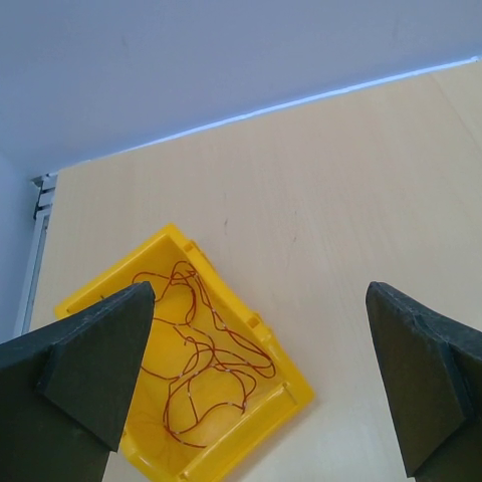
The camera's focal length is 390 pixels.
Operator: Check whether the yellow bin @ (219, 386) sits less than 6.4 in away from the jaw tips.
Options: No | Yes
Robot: No
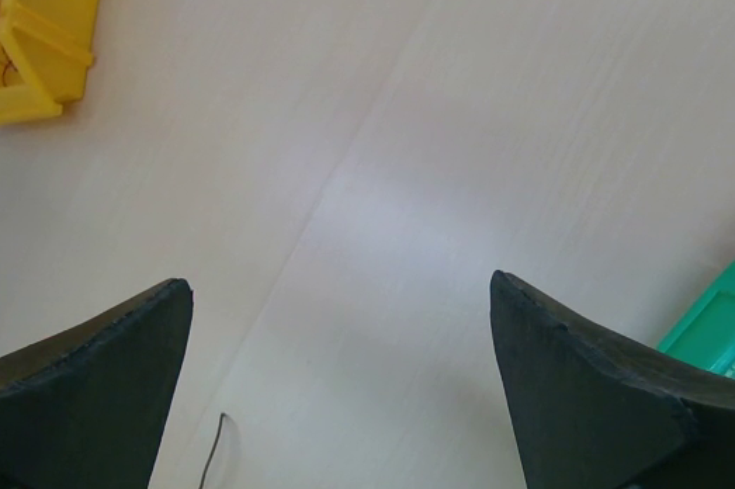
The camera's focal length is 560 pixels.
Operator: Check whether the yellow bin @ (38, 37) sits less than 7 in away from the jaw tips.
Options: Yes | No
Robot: No
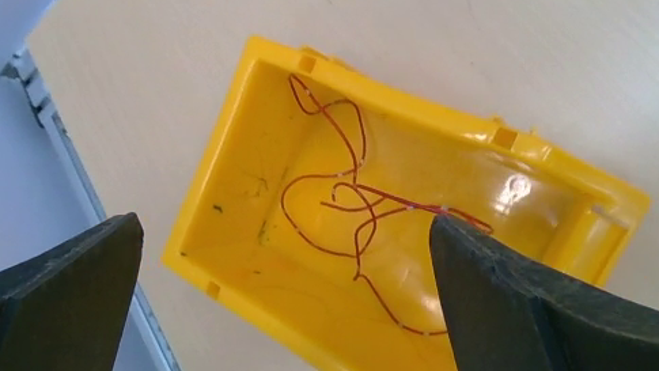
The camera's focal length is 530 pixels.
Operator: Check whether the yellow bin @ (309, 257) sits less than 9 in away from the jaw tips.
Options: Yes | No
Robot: Yes
